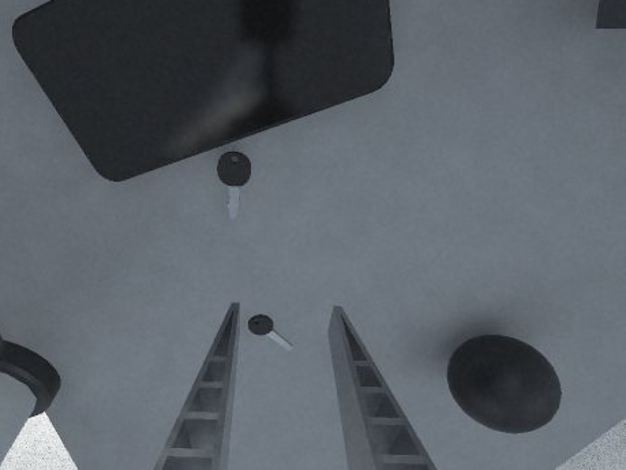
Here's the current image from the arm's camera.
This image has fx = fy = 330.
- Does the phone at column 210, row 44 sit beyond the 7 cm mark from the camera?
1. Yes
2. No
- 1
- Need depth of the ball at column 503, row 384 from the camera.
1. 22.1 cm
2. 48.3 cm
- 1
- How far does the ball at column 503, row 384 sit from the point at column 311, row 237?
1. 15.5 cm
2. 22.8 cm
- 1
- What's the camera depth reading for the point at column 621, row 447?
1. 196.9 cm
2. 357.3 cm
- 1
